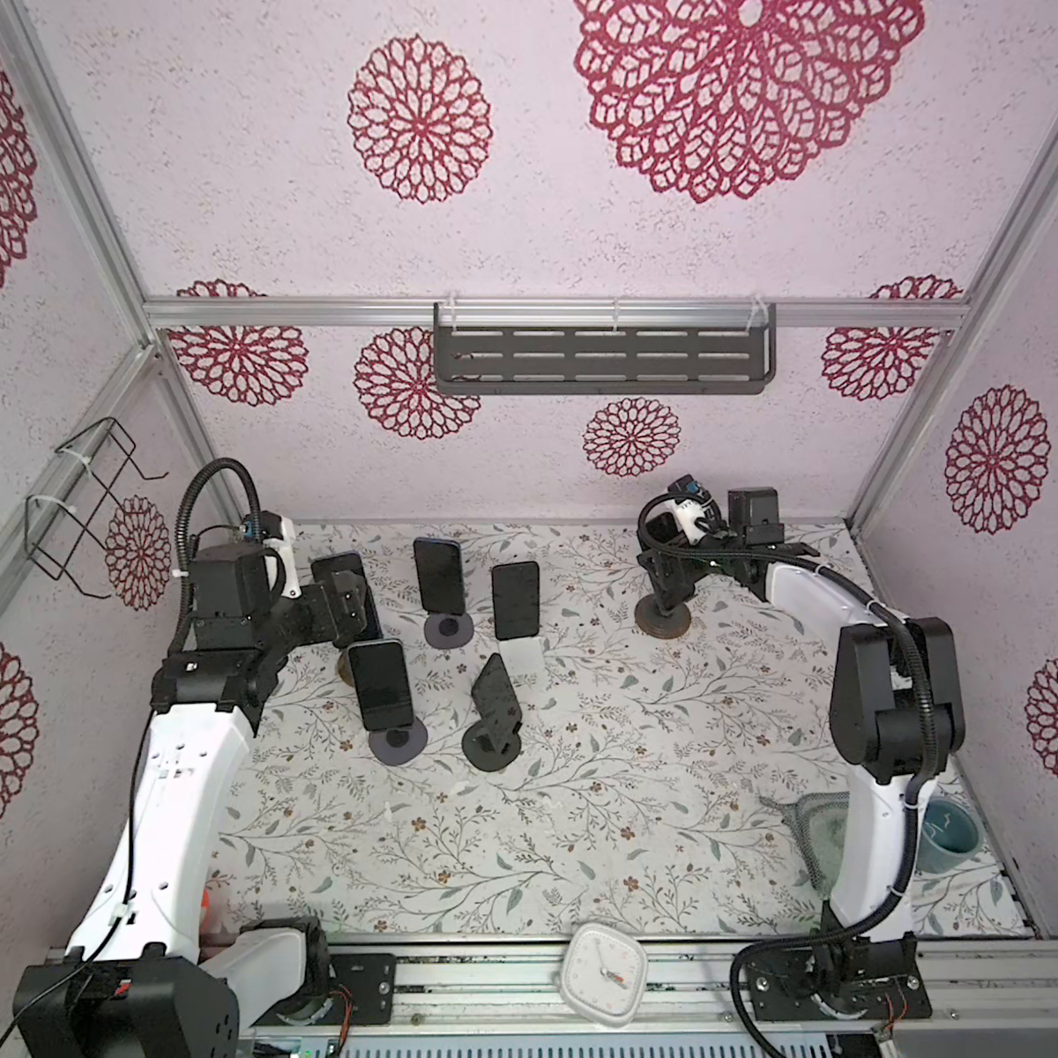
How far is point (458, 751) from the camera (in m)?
0.952
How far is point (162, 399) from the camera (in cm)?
103.4
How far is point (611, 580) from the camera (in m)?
1.156
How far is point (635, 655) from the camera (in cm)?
105.3
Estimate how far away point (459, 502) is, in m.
1.259
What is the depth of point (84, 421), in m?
0.841
